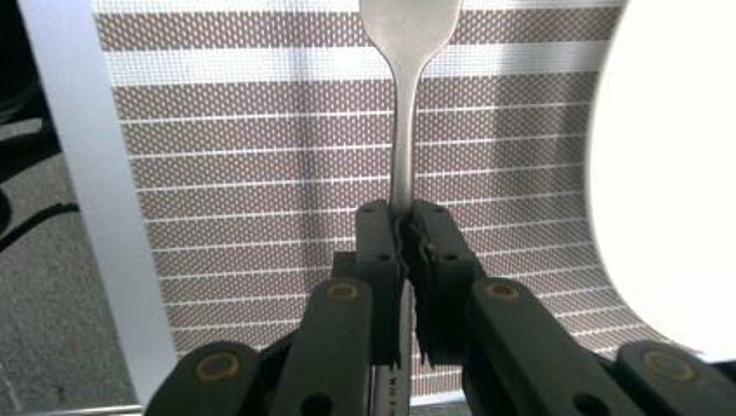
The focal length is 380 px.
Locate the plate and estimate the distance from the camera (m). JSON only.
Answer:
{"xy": [667, 174], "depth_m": 0.161}

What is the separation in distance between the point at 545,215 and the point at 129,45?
177 mm

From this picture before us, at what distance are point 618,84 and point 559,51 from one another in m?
0.036

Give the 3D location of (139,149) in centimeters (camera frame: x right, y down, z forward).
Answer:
(-8.6, -2.2, 14.1)

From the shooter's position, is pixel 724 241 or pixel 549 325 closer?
pixel 549 325

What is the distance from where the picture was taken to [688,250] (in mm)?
163

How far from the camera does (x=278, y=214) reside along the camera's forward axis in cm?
15.5

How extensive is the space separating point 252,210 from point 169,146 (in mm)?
39

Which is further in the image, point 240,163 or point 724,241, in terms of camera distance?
point 724,241

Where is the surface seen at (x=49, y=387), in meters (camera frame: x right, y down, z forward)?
(-0.864, 0.490, 1.020)

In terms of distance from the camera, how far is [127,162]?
143 millimetres

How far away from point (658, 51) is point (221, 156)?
6.13 inches

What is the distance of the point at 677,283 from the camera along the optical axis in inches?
6.27

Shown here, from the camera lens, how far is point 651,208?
0.150 meters

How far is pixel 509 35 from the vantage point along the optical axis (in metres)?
0.142

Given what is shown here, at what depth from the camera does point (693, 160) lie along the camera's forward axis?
162 mm

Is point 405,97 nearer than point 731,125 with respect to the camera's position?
Yes

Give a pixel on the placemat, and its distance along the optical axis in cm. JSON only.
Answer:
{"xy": [261, 174], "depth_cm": 14.9}

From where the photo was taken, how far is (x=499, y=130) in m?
0.153
